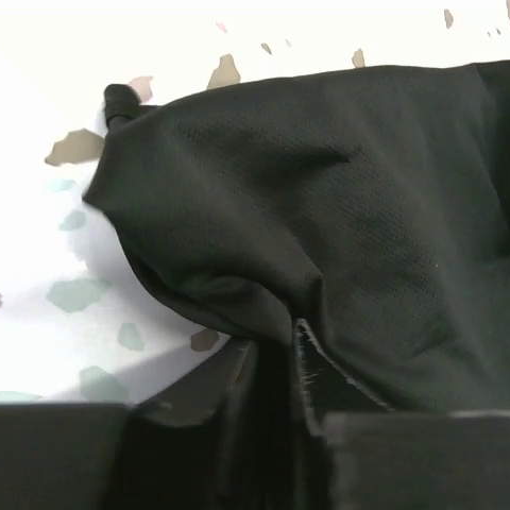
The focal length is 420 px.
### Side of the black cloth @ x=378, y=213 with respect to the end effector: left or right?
Going by the photo, right.

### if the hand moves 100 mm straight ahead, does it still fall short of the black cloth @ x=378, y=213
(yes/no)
no

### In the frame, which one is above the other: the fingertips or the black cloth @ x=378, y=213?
In the frame, the black cloth @ x=378, y=213 is above the fingertips.

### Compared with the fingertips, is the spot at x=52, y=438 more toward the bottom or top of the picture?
The spot at x=52, y=438 is nearer the bottom of the picture than the fingertips.

